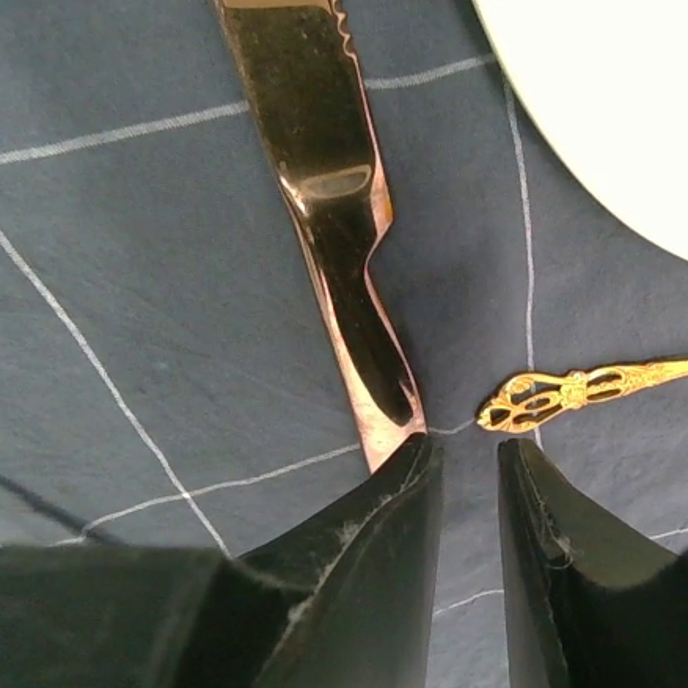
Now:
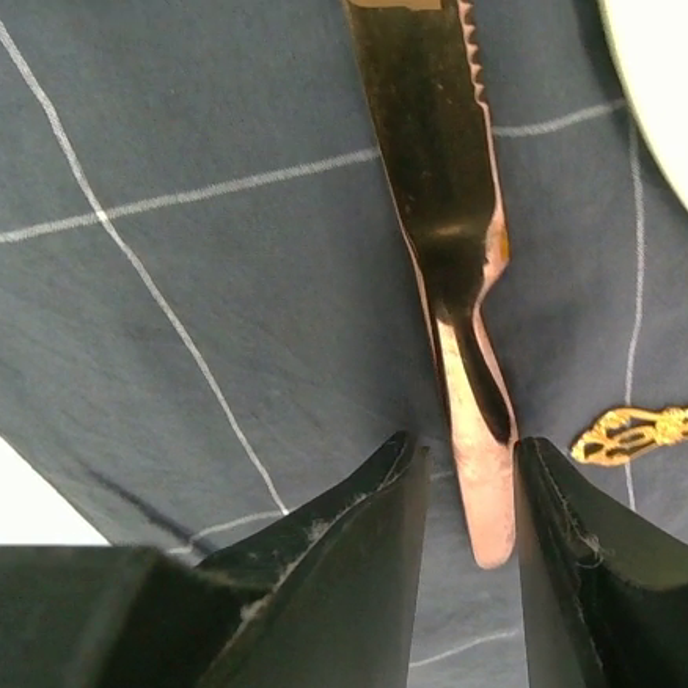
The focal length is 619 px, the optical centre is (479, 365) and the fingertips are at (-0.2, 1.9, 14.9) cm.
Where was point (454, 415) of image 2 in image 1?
[353, 384]
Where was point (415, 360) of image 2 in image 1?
[307, 327]
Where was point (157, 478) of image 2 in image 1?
[39, 463]
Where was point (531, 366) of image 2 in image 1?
[427, 331]
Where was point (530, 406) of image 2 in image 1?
[428, 372]
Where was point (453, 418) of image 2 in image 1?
[352, 388]
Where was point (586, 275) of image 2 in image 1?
[473, 234]
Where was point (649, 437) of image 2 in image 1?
[555, 402]
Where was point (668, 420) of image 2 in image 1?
[572, 384]
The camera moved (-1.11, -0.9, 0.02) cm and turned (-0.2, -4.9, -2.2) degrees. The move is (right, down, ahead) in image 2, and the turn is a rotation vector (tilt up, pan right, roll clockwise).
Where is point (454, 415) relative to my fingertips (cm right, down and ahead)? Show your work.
Same point in image 1: (353, 384)
Lens distortion: small
Without the rotation = (353, 384) rotated by (0.2, 4.9, 2.2) degrees = (407, 378)
Disparity in x = 407 - 454 = -47 px
Pixels from centre = 407 - 479 = -72 px
Depth = (focal length × move right - pixels from centre × move ahead) / disparity = (619 × (-1.11) - (-72) × 0.02) / (-47) = (-687.09 - (-1.44)) / (-47) = -685.65 / (-47) = 14.6 cm
Right of the camera = (x - centre x) × depth / focal length = (454 - 479) × 14.6 / 619 = -0.6 cm
Down from the camera = (y - centre y) × depth / focal length = (415 - 365) × 14.6 / 619 = 1.2 cm
Offset = (right, down, depth) - fingertips = (-0.6, 1.2, 14.6) - (-0.2, 1.9, 14.9) = (-0.4, -0.7, -0.3) cm
If I closed now, would that point be between the fingertips? yes
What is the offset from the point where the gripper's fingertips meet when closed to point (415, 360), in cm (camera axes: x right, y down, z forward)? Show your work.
Same point in image 1: (307, 327)
Lens distortion: small
Without the rotation = (307, 327) rotated by (0.2, 4.9, 2.2) degrees = (364, 320)
Disparity in x = 364 - 415 = -51 px
Pixels from centre = 364 - 479 = -115 px
Depth = (focal length × move right - pixels from centre × move ahead) / disparity = (619 × (-1.11) - (-115) × 0.02) / (-51) = (-687.09 - (-2.3)) / (-51) = -684.79 / (-51) = 13.4 cm
Right of the camera = (x - centre x) × depth / focal length = (415 - 479) × 13.4 / 619 = -1.4 cm
Down from the camera = (y - centre y) × depth / focal length = (360 - 365) × 13.4 / 619 = -0.1 cm
Offset = (right, down, depth) - fingertips = (-1.4, -0.1, 13.4) - (-0.2, 1.9, 14.9) = (-1.2, -2.0, -1.5) cm
If I closed now, would that point be between the fingertips? no
